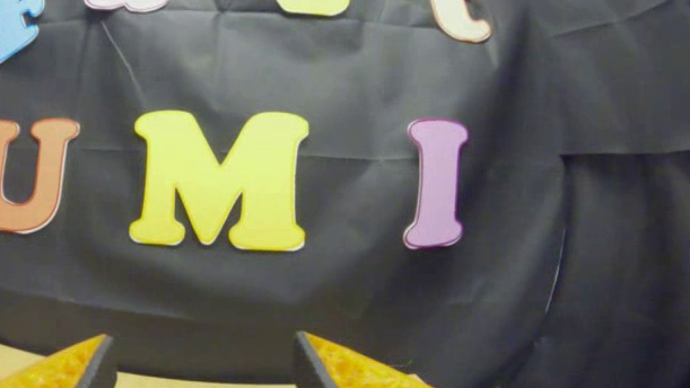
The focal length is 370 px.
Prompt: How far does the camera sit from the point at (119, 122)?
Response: Approximately 0.645m

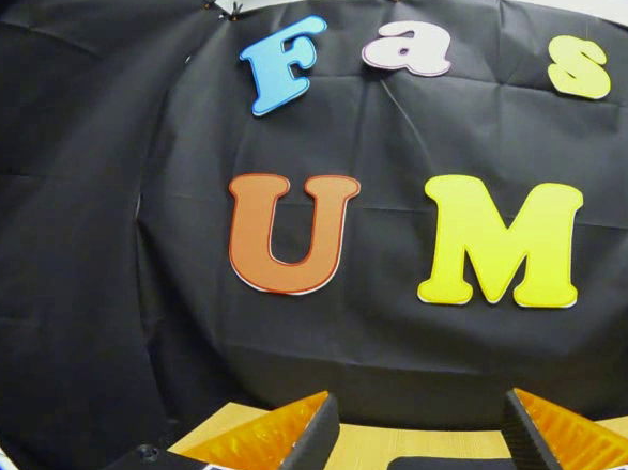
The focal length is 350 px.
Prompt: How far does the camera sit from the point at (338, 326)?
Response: Approximately 0.707m

